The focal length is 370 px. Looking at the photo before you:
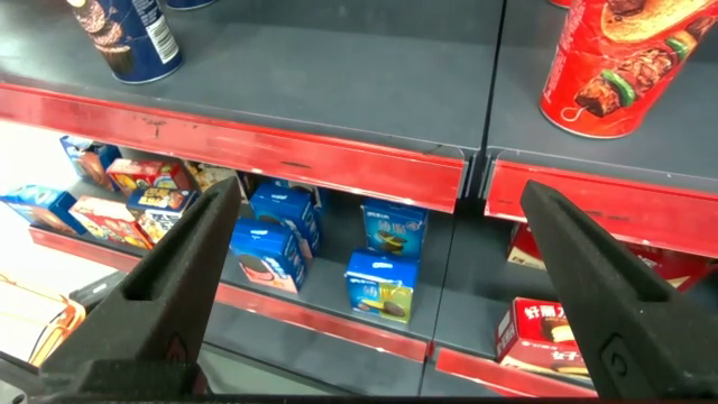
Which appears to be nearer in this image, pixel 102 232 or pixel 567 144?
pixel 567 144

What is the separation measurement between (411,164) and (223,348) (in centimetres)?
102.7

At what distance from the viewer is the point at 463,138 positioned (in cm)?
26.0

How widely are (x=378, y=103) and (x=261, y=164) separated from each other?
10.8cm

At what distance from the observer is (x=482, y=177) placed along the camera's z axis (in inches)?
10.16

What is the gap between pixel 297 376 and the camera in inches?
40.22

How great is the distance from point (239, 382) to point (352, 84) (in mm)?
1055

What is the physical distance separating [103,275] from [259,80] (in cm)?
126.4

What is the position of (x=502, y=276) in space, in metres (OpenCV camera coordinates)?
(0.253, 0.132, 0.642)

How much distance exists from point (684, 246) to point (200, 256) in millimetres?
288

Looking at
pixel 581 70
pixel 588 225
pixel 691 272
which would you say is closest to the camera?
pixel 588 225

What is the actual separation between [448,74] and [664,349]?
27.8 centimetres

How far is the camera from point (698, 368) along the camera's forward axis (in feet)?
0.204

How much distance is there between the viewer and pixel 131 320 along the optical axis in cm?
6.8

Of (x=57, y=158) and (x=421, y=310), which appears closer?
(x=421, y=310)

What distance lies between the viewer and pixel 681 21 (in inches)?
7.33

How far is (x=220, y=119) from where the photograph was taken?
0.987 feet

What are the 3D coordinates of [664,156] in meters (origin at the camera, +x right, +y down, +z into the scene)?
(0.197, -0.029, 0.234)

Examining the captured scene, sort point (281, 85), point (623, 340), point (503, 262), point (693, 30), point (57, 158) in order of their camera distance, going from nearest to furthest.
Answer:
point (623, 340) < point (693, 30) < point (281, 85) < point (503, 262) < point (57, 158)

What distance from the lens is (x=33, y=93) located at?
0.348 m

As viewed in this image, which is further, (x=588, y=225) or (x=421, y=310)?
(x=421, y=310)

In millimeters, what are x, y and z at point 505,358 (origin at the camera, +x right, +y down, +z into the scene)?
(215, 229, 532)

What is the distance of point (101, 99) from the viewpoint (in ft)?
1.081
